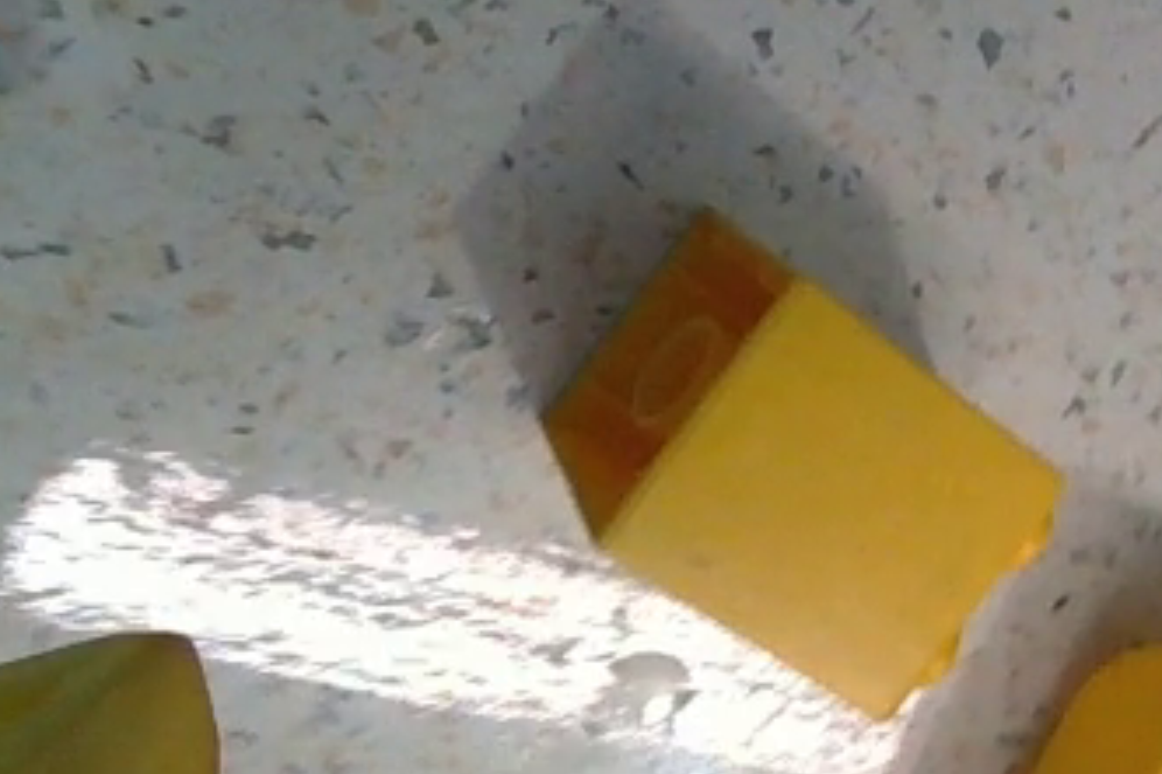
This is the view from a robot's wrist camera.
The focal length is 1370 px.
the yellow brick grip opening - 0.031 metres
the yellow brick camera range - 0.129 metres
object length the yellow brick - 0.047 metres
